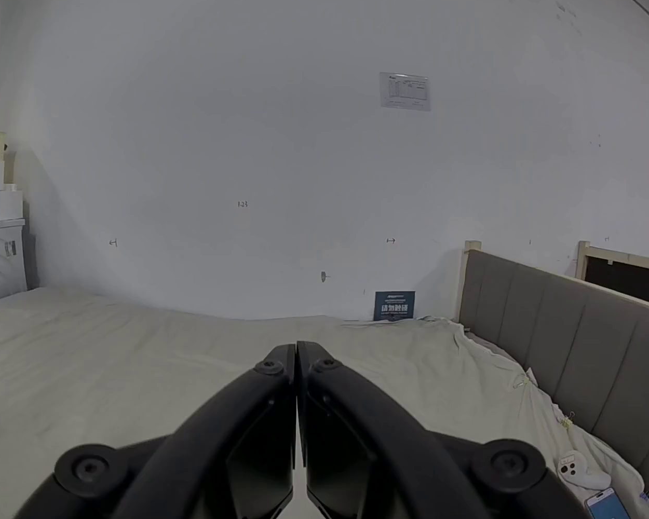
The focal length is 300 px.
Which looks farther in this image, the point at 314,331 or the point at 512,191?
the point at 512,191

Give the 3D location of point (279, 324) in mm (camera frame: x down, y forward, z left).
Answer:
(260, 1154, 177)

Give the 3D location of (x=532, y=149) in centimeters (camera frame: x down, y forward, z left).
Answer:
(-51.7, 120.3, -108.7)

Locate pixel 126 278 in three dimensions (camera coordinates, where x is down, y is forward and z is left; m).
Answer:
(0.116, 1.164, 0.909)

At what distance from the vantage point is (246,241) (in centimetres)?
117.8

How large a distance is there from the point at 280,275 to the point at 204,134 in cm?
67.6

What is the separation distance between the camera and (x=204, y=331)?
100.7 centimetres

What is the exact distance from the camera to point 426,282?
4.183 feet

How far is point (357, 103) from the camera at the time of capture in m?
1.105

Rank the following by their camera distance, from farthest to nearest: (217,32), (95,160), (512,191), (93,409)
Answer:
(512,191) → (95,160) → (217,32) → (93,409)

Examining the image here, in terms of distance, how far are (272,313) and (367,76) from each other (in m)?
1.100

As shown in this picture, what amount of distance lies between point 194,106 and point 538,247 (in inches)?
71.29

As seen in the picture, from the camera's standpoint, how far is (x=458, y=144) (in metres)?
1.172

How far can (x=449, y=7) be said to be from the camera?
1029mm

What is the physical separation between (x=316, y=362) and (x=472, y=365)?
896mm

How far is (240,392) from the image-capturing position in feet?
0.246

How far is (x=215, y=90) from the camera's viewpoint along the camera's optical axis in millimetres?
1044

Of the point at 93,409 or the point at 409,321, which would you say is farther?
the point at 409,321

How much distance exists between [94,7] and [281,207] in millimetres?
1608

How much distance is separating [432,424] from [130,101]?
5.329ft

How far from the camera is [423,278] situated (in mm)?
1271

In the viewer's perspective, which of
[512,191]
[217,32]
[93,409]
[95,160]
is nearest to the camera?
[93,409]

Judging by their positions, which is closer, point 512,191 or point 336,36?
point 336,36
